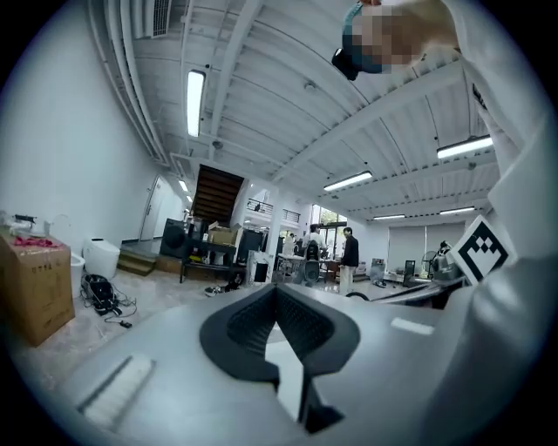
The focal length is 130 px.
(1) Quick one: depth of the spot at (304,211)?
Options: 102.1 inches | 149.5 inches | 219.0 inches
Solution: 219.0 inches
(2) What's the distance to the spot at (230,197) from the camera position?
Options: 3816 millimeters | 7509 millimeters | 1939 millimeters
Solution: 3816 millimeters
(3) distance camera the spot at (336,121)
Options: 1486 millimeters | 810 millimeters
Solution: 1486 millimeters
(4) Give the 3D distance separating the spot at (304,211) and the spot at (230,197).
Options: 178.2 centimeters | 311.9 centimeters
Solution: 311.9 centimeters
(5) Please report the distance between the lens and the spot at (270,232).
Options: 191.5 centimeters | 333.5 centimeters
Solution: 333.5 centimeters
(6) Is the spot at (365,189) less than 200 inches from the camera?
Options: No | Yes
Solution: Yes
